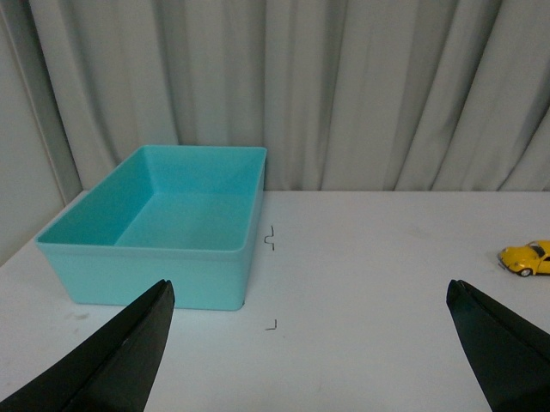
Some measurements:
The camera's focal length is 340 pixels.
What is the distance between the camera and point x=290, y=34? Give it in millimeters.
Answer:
about 510 mm
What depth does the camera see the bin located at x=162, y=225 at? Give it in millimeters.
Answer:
about 576 mm
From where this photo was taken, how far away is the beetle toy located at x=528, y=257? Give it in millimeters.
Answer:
about 472 mm
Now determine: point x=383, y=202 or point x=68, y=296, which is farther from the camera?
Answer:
point x=383, y=202
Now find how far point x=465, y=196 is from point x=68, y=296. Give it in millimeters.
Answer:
about 721 mm
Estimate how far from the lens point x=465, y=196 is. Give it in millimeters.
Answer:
about 697 mm
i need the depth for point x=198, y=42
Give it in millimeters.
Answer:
about 524 mm
